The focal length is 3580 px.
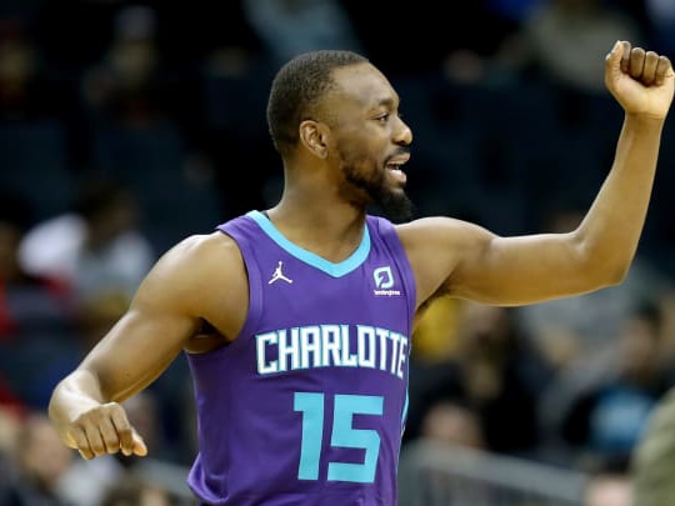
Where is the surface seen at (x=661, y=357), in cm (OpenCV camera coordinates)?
(172, 56, 1904)

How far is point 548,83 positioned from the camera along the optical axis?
26.0 m

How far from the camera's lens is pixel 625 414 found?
18570 mm

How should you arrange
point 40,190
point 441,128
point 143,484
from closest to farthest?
point 143,484, point 40,190, point 441,128

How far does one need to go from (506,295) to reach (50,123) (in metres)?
13.5

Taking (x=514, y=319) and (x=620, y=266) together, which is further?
(x=514, y=319)

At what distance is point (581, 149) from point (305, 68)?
17071 mm

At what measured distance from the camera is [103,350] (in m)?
7.82

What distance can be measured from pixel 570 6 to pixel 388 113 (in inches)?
705

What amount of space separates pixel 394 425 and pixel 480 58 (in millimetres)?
18703

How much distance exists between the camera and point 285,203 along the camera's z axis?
8352 mm

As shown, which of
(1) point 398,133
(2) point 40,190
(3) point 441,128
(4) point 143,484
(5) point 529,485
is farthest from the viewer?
(3) point 441,128

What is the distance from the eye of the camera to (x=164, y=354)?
25.7 feet

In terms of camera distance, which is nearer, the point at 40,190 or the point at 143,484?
the point at 143,484

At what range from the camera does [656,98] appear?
8207 mm

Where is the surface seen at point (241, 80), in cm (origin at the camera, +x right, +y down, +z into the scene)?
(-63, -114, 2371)

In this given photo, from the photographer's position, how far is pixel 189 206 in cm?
2197

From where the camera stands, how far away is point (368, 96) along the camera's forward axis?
26.7ft

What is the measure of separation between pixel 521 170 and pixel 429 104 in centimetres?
85

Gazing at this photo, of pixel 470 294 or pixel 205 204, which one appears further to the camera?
pixel 205 204

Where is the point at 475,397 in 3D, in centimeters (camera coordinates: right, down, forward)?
(73, 77, 1892)

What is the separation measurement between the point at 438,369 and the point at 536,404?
2.30 feet

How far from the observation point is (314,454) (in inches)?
310
